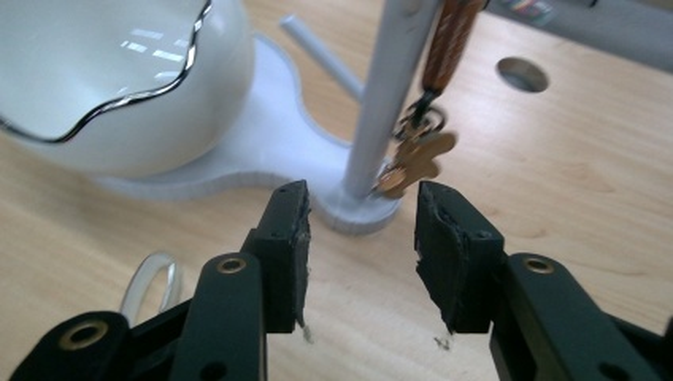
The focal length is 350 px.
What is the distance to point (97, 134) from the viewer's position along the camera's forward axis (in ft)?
0.463

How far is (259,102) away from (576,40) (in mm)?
1833

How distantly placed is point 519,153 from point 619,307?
0.119 m

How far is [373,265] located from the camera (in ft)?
0.672

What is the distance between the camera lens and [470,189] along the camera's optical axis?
0.242 meters

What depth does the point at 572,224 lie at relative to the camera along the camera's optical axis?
0.772 ft

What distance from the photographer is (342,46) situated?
1.026ft

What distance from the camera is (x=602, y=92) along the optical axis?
1.039ft

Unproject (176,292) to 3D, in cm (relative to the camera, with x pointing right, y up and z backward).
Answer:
(-8.6, -5.5, -18.5)

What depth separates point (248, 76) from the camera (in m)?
0.188

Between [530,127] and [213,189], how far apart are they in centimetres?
25.1

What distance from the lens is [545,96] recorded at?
30.6cm

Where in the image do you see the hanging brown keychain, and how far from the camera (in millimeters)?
(413,159), 184 millimeters

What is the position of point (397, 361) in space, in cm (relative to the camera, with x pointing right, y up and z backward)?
(3.2, -8.9, -17.8)

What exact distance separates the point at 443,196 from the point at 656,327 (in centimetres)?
20.8

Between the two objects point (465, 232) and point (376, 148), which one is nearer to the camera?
point (465, 232)

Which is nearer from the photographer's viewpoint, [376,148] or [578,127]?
[376,148]

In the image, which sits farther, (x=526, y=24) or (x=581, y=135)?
(x=526, y=24)
